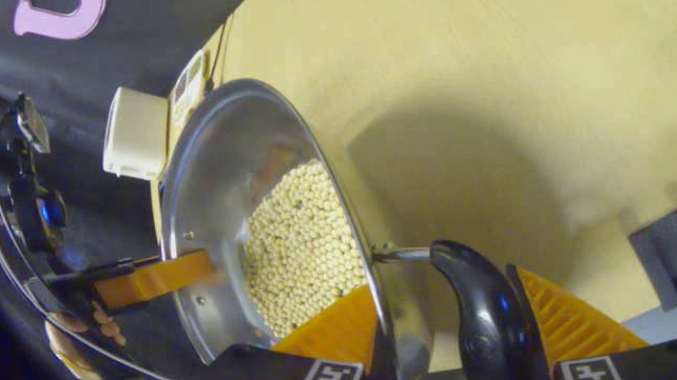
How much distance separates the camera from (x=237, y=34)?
0.588m

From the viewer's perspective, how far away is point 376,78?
1.089 feet

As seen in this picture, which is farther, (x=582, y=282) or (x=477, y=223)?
(x=477, y=223)

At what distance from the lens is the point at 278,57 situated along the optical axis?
0.464 m

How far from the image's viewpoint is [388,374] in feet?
0.271

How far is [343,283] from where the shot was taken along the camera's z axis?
203 millimetres

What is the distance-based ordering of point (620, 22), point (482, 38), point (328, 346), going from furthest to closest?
point (482, 38) → point (620, 22) → point (328, 346)

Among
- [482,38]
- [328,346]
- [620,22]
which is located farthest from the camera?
[482,38]

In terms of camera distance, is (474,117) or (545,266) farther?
(474,117)

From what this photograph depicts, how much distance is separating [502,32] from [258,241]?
11.44 inches

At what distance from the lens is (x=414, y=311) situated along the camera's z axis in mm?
125

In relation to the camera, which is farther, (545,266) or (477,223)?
(477,223)

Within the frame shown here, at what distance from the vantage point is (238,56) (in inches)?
22.06

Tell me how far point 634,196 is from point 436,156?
0.554 ft

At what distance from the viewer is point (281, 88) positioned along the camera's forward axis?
0.444m

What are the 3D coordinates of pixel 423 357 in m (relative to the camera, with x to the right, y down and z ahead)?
(0.027, 0.078, 0.120)

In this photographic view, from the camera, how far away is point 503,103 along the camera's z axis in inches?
9.52

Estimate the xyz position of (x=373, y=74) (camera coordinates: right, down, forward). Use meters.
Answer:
(0.033, -0.137, 0.335)

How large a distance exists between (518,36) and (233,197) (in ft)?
0.941

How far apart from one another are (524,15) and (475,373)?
30.6 centimetres

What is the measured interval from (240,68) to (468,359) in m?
0.579

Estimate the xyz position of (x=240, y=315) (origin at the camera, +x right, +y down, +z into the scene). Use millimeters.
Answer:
(-91, 121, 264)

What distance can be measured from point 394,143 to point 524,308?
9.22 inches
